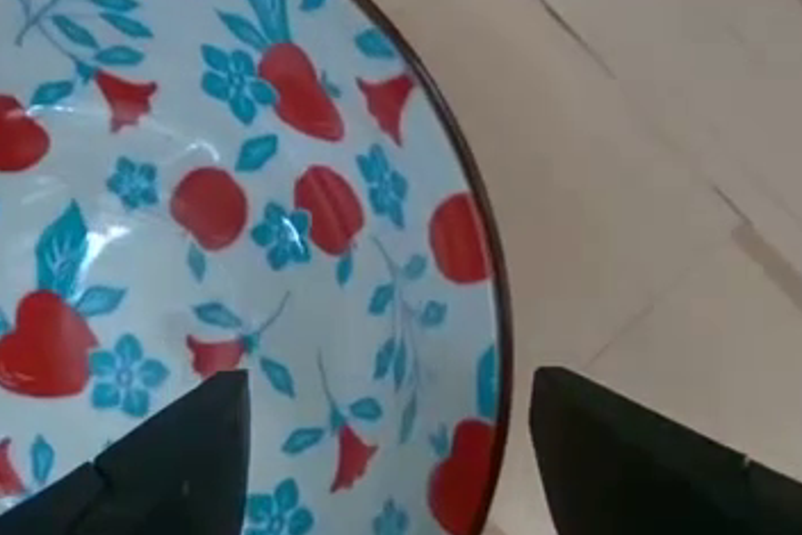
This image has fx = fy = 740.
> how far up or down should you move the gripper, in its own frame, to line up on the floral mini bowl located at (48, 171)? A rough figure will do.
3 cm up
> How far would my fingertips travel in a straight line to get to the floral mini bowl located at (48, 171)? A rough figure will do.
7 cm
